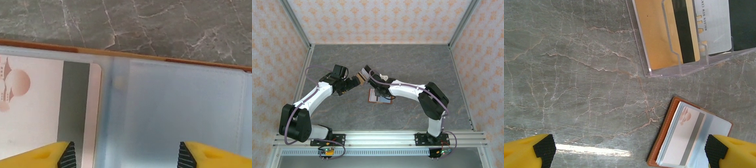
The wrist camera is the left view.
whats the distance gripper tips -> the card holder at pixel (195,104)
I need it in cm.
4.2 cm
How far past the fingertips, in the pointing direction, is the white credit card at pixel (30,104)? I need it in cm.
3.3 cm
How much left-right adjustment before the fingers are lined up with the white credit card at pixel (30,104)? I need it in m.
0.046 m left
